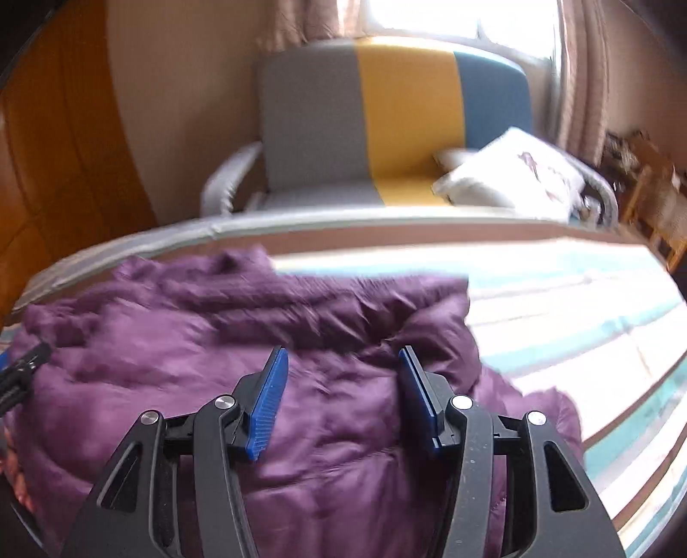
**Please report the distance between the lens and pixel (399, 373).**
In this image, the depth of pixel (399, 373) is roughly 4.6 inches.

**So how far away from us is the white pillow in this picture?**
The camera sees the white pillow at a depth of 19.6 inches.

**Give me the range from the camera to pixel (303, 394).**
Looking through the camera, pixel (303, 394) is about 4.5 inches away.

**How do pixel (216, 321) and the jacket at (436, 336) compare, which is closer to the camera?**
Between pixel (216, 321) and the jacket at (436, 336), the one more in the foreground is the jacket at (436, 336).

